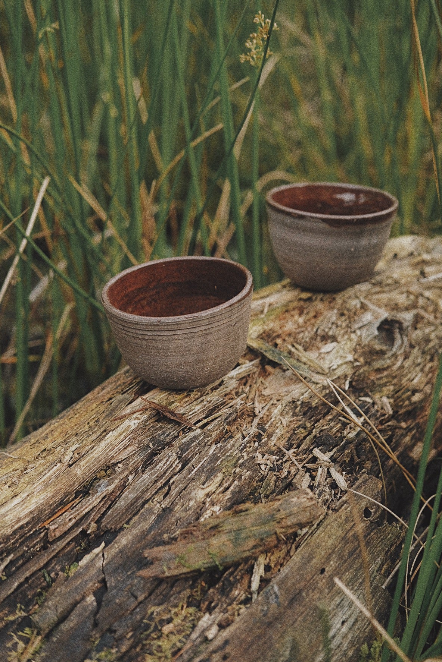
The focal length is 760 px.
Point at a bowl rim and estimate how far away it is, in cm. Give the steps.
Position in the image: (177, 317)
Edge pixels: (101, 301), (252, 283)
Size in pixels = √((252 - 101)² + (301 - 283)²) = 152 px
True size ≈ 9.9 cm
Depth = focal length · true size / size in pixels = 760 · 9.9 / 152 = 49.5 cm
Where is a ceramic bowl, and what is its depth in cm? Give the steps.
Position in the image: (181, 319)
Edge pixels: (111, 325), (248, 312)
Size in pixels = √((248 - 111)² + (325 - 312)²) = 138 px
True size ≈ 9.3 cm
Depth = focal length · true size / size in pixels = 760 · 9.3 / 138 = 51.2 cm
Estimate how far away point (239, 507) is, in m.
0.458
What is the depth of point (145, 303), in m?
0.566
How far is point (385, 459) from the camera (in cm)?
53.6
